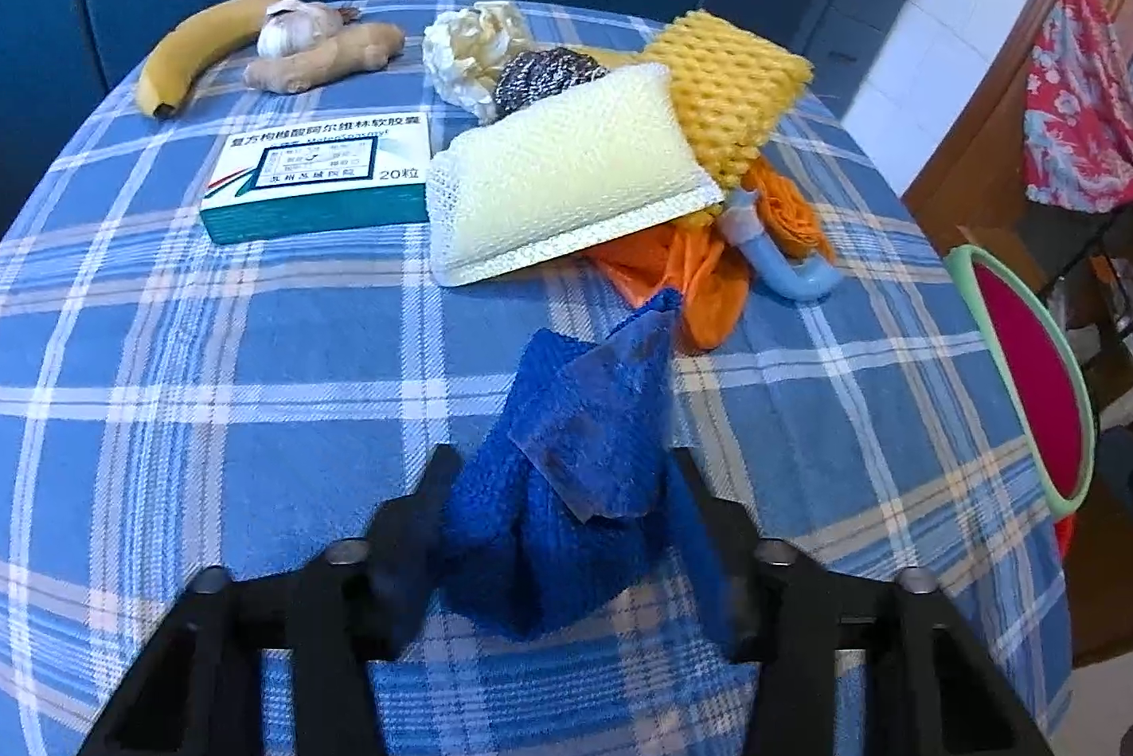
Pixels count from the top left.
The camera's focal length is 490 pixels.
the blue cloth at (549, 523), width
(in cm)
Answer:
~4 cm
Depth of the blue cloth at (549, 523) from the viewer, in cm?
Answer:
~9 cm
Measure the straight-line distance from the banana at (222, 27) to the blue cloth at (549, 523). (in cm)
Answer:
~35 cm
